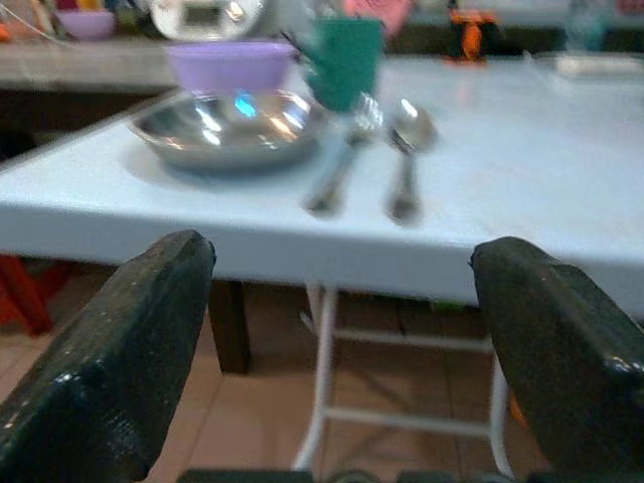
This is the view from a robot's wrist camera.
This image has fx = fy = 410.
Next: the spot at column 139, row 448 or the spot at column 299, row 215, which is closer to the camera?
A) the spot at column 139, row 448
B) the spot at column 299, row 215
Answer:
A
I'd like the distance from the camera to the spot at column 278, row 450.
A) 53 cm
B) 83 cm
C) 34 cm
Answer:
B
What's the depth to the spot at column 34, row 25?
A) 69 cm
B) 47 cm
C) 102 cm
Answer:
C
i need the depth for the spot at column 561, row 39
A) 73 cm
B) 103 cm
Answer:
A
